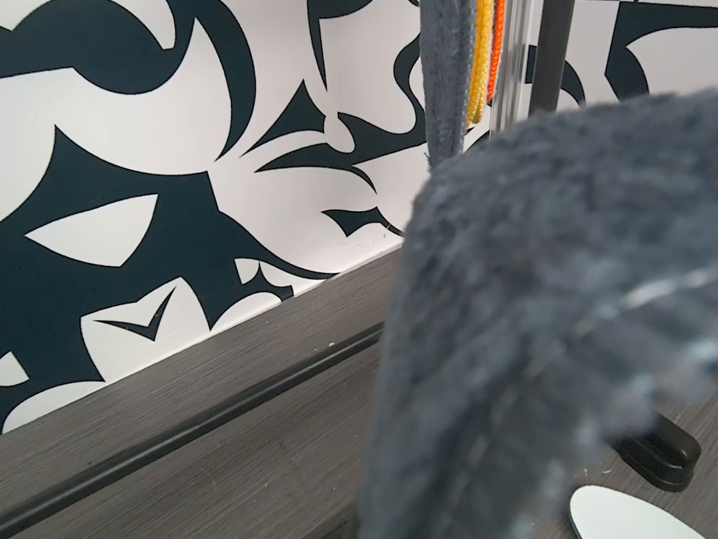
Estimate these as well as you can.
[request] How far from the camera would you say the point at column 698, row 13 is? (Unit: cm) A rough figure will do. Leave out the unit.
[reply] 46
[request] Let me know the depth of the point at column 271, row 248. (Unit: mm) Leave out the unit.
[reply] 566
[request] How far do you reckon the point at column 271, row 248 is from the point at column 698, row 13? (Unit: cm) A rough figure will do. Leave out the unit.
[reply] 57
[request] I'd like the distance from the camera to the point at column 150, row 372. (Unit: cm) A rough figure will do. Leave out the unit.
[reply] 49
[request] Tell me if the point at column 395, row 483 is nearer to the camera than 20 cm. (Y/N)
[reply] Y
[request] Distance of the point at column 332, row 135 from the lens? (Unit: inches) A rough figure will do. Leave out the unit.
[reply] 22
